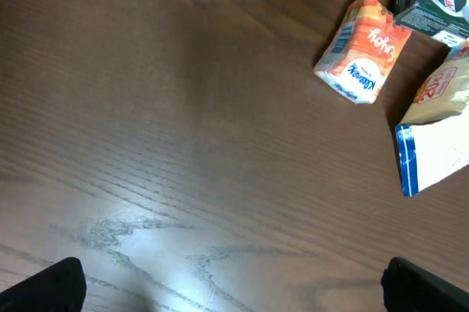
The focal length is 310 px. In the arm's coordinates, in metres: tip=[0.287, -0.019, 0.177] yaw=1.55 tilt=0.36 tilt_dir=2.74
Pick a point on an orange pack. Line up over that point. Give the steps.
Orange pack: at (354, 67)
Where the gripper would land: (200, 179)
Offset right in the picture ≈ 0.120 m
Offset up in the picture ≈ 0.095 m
Picture right, in the arm's axes = (cos(yaw), sin(yaw)) = (cos(1.55), sin(1.55)) = (0.021, 1.000)
Picture up, in the arm's axes = (-sin(yaw), cos(yaw)) = (-1.000, 0.021)
Move = offset right × picture right + offset up × picture up = 0.120 × (0.021, 1.000) + 0.095 × (-1.000, 0.021) = (-0.092, 0.122) m
Goal = tip + move = (0.287, -0.019) + (-0.092, 0.122) = (0.195, 0.103) m
Length of the move = √((-0.092)² + 0.122²) = 0.153 m
Lined up before the move (within 0.02 m)? 0.153 ≥ 0.02, so no
